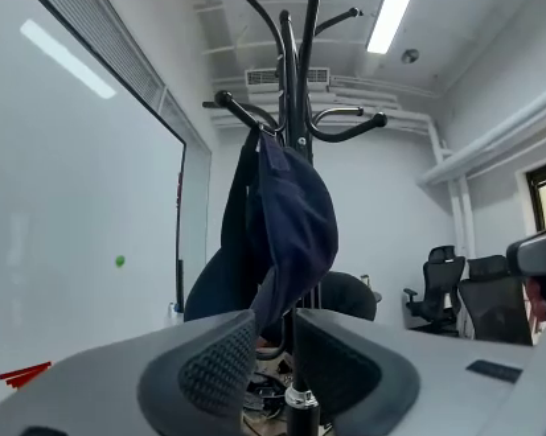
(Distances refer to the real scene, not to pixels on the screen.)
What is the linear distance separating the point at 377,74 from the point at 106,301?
3203mm

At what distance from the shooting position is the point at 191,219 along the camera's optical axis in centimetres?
183.8

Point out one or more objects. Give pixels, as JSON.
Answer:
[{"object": "bag", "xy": [287, 219]}]

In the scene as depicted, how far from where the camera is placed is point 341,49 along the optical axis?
180.4 centimetres

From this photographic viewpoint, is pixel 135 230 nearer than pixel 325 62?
Yes

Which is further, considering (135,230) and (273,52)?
(273,52)

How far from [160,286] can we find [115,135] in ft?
1.784

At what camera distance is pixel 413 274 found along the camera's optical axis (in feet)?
6.848

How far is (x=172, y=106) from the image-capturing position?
1433 millimetres

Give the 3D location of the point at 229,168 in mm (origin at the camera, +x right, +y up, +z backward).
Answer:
(-561, 634, -2480)

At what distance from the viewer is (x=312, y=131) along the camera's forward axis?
281 mm

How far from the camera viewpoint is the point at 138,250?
0.587 meters

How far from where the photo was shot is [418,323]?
197.3 cm

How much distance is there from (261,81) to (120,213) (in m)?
2.026

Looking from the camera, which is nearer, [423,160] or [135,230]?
[135,230]

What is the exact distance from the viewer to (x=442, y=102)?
2.055m

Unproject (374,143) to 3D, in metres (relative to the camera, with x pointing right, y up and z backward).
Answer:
(1.373, 1.010, -2.408)

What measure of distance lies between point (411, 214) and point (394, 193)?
354mm
